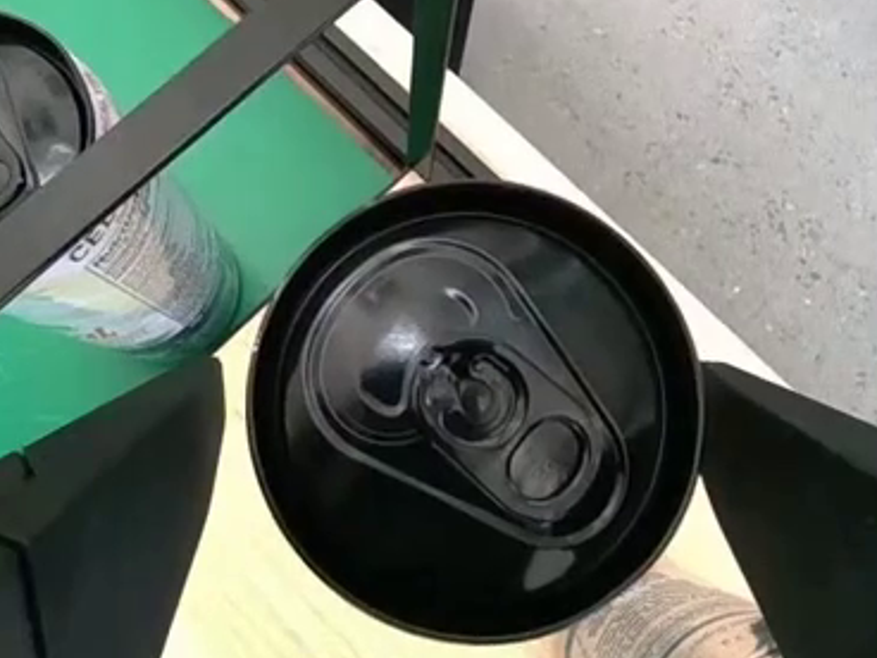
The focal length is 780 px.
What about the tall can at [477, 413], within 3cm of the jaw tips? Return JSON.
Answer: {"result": true}
